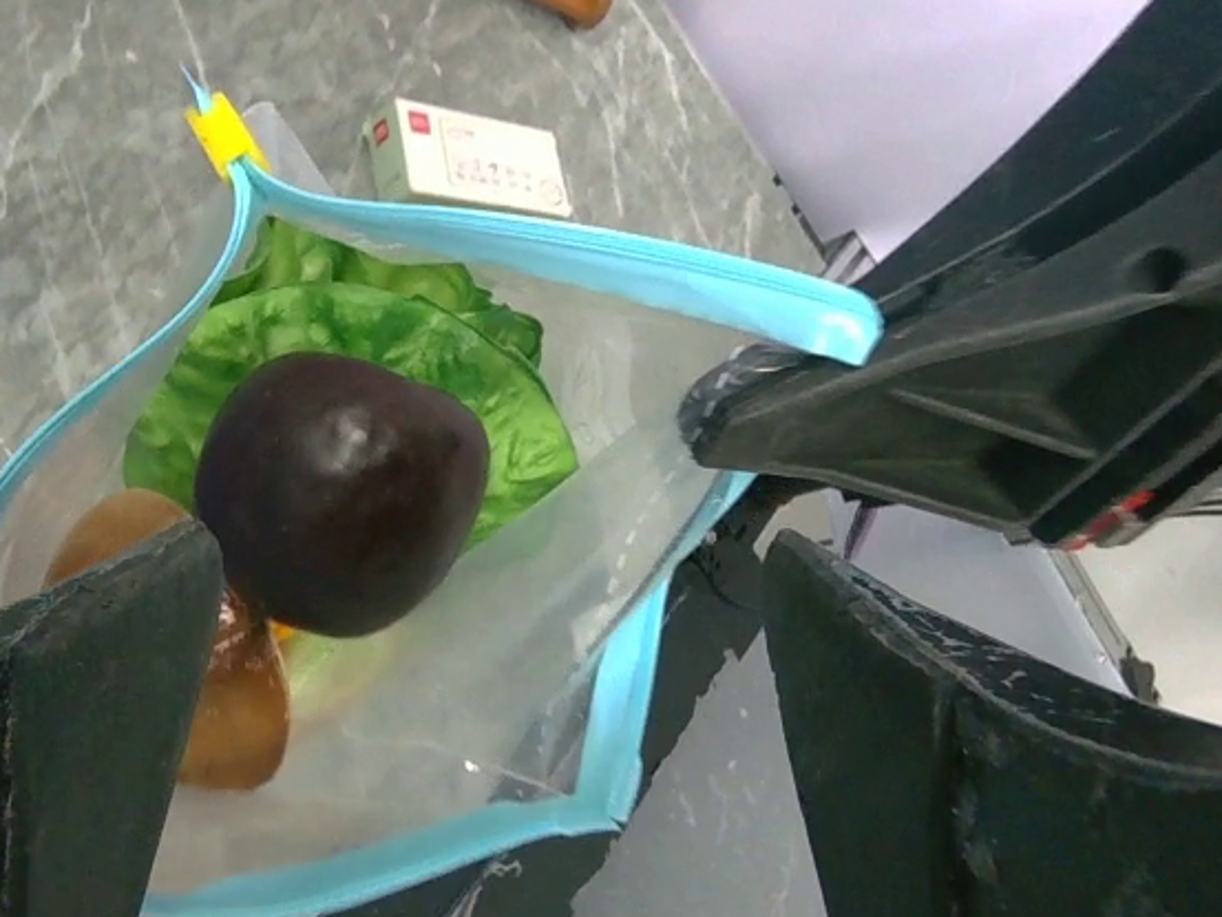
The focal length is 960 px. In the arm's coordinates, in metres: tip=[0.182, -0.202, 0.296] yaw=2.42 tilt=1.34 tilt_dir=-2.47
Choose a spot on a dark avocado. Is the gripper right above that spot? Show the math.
Dark avocado: pixel (339, 489)
Spot straight below the gripper: (333, 591)
Offset right in the image ≈ -0.006 m
Offset up in the image ≈ 0.017 m
Image right, in the arm's axes = (cos(yaw), sin(yaw)) = (cos(2.42), sin(2.42)) = (-0.751, 0.661)
Image up, in the arm's axes = (-sin(yaw), cos(yaw)) = (-0.661, -0.751)
Move = offset right × image right + offset up × image up = -0.006 × (-0.751, 0.661) + 0.017 × (-0.661, -0.751) = (-0.007, -0.017) m
Goal = tip + move = (0.182, -0.202) + (-0.007, -0.017) = (0.175, -0.219) m
Distance to move = √((-0.007)² + (-0.017)²) = 0.018 m
Lined up (within 0.02 m)? 0.018 < 0.02, so yes
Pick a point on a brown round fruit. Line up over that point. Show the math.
Brown round fruit: pixel (237, 692)
Spot straight below the gripper: (333, 591)
Offset right in the image ≈ -0.006 m
Offset up in the image ≈ -0.017 m
Image right, in the arm's axes = (cos(yaw), sin(yaw)) = (cos(2.42), sin(2.42)) = (-0.751, 0.661)
Image up, in the arm's axes = (-sin(yaw), cos(yaw)) = (-0.661, -0.751)
Move = offset right × image right + offset up × image up = -0.006 × (-0.751, 0.661) + (-0.017) × (-0.661, -0.751) = (0.016, 0.009) m
Goal = tip + move = (0.182, -0.202) + (0.016, 0.009) = (0.198, -0.193) m
Distance to move = √(0.016² + 0.009²) = 0.018 m
Already lined up (within 0.02 m)? 0.018 < 0.02, so yes
